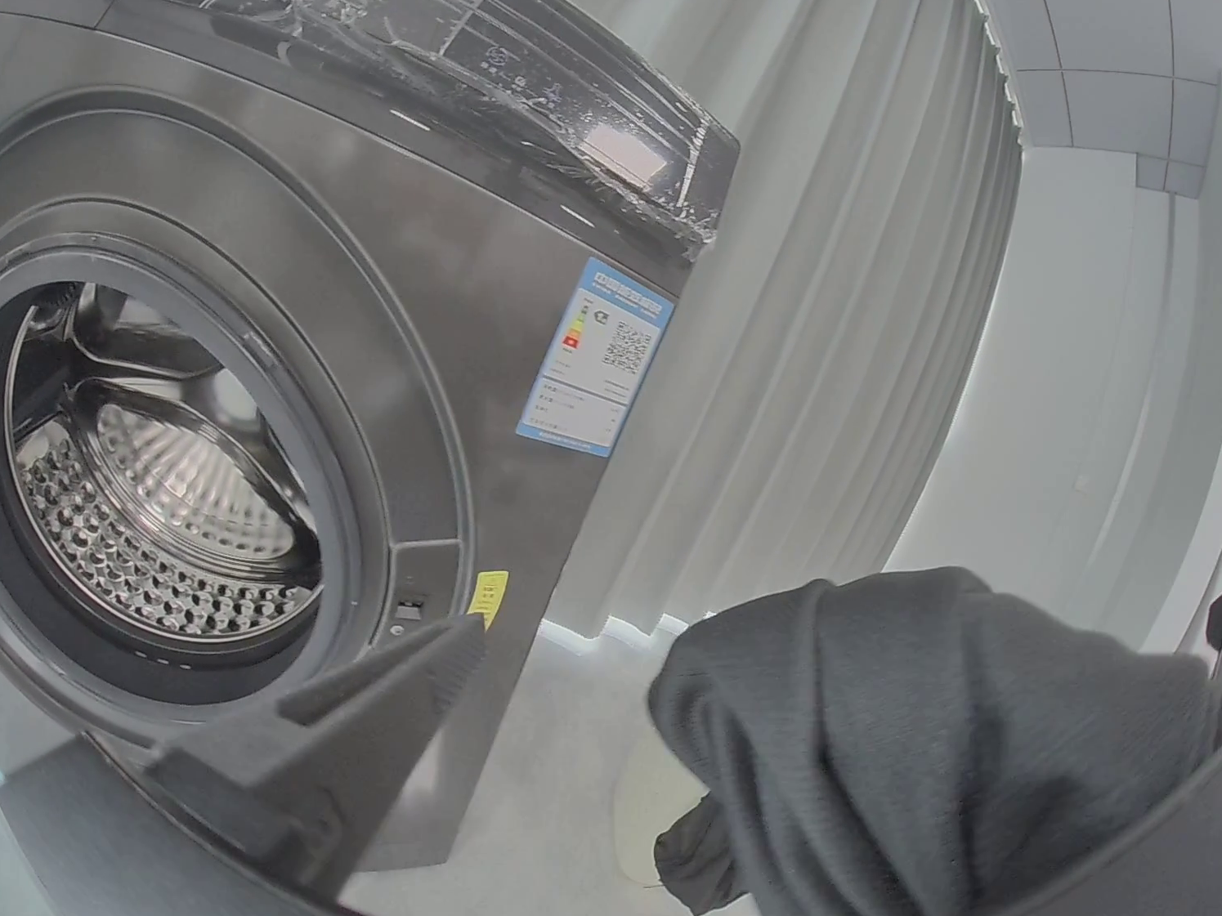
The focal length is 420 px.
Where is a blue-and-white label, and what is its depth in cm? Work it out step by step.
Position in the image: (611, 330)
Edges: (560, 445), (633, 279)
Size in pixels = sqrt((633 - 560)^2 + (445 - 279)^2) = 181 px
Real size ≈ 10.9 cm
Distance from the camera = focal length * real size / size in pixels = 420 * 10.9 / 181 = 25.3 cm
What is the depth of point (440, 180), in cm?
17.5
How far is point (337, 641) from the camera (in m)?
0.209
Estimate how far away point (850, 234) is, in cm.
102.0
